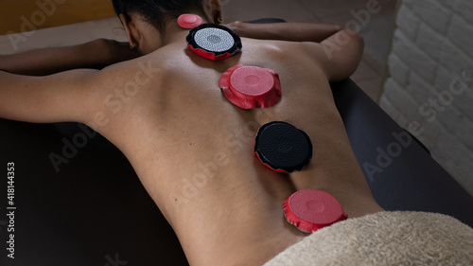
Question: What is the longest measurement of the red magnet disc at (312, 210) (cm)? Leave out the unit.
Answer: 9.3

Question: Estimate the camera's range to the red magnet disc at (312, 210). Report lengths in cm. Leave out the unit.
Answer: 107.8

